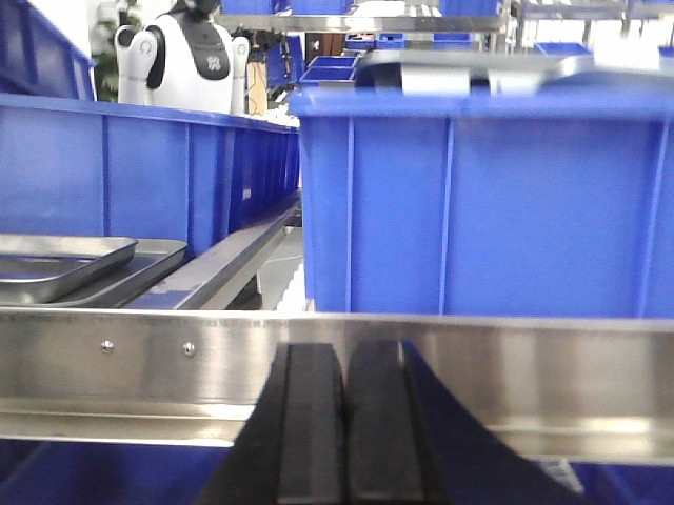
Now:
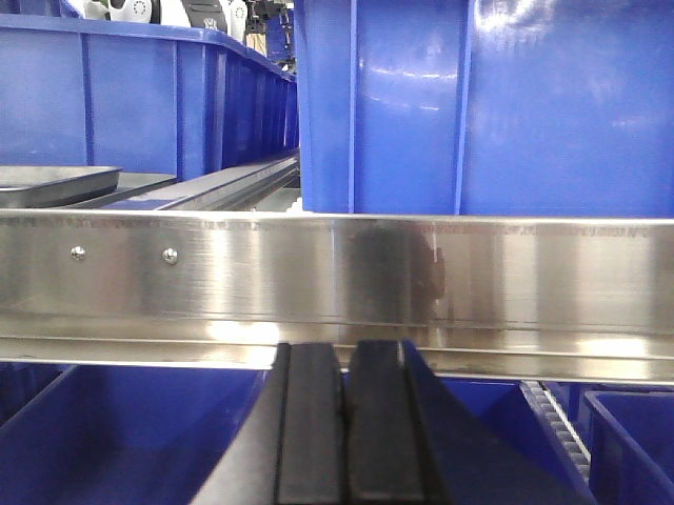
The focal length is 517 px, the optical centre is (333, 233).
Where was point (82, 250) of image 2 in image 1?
[111, 344]
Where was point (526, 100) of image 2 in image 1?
[500, 216]
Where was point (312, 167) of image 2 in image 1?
[314, 268]
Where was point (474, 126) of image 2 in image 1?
[455, 237]
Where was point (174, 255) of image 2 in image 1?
[192, 348]
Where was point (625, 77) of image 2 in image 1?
[585, 198]
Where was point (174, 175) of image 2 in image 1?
[185, 242]
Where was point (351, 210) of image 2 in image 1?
[348, 307]
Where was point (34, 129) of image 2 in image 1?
[55, 199]
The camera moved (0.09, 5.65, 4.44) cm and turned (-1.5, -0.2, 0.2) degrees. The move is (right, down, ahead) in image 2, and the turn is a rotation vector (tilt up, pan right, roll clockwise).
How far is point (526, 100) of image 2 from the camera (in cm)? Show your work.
In image 1: (500, 216)
Lens distortion: small
Corrected for the turn = (500, 216) rotated by (1.5, 0.2, -0.2) degrees = (502, 202)
Disparity in y = 202 - 100 = 102 px
Pixels from centre = 202 - 233 = -31 px
Depth = (focal length * move down - pixels from centre * move ahead) / disparity = (517 * 5.65 - (-31) * 4.44) / 102 = (2921.05 - (-137.64)) / 102 = 3058.69 / 102 = 30.0 cm
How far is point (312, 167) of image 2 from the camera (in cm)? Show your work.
In image 1: (314, 268)
Lens distortion: small
Corrected for the turn = (314, 268) rotated by (1.5, 0.2, -0.2) degrees = (316, 254)
Disparity in y = 254 - 167 = 87 px
Pixels from centre = 254 - 233 = 21 px
Depth = (focal length * move down - pixels from centre * move ahead) / disparity = (517 * 5.65 - 21 * 4.44) / 87 = (2921.05 - 93.24) / 87 = 2827.81 / 87 = 32.5 cm
